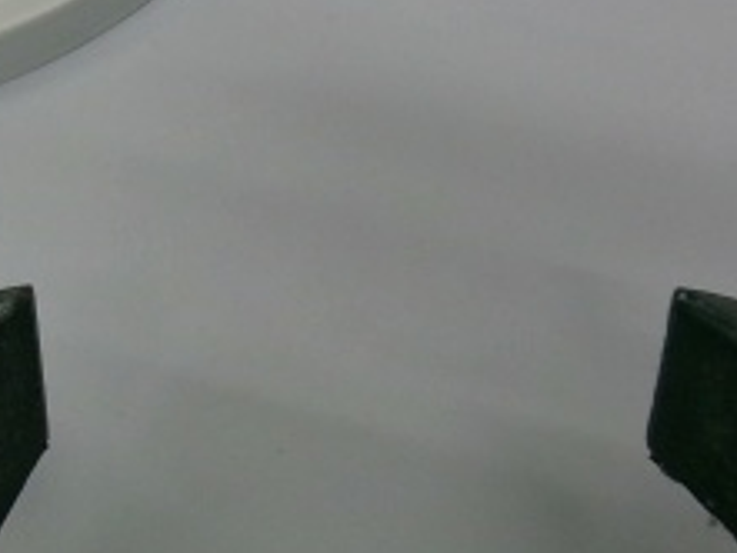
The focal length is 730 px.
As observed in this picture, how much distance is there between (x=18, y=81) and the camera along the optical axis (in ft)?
0.452

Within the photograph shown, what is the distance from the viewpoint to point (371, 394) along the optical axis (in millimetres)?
116

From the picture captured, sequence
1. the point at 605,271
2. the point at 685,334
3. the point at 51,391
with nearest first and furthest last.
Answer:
1. the point at 685,334
2. the point at 51,391
3. the point at 605,271

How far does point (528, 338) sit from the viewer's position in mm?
125

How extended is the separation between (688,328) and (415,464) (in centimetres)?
4.4

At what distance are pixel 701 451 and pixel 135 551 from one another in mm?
74

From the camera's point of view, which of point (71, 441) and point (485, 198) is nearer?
point (71, 441)

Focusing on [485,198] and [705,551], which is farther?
[485,198]

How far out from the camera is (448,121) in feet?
0.480

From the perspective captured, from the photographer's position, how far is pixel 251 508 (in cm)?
10.5

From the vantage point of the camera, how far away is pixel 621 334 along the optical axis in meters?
0.127

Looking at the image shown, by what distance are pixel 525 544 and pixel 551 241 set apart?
54mm

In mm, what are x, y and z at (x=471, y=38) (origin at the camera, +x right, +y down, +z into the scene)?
(22, -51, 159)

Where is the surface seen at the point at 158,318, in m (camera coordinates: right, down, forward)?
(-0.035, 0.007, 0.117)

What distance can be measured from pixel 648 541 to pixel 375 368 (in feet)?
0.154

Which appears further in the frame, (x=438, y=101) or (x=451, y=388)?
(x=438, y=101)

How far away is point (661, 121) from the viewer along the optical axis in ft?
0.503

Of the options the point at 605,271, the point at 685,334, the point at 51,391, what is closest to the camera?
the point at 685,334

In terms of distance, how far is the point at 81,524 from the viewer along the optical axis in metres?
0.100

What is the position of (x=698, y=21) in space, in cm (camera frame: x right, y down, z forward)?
(7.3, -5.7, 17.0)

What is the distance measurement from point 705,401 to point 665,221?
0.206 ft

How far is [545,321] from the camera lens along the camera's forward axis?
12.7cm

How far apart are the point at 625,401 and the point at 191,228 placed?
3.07 inches
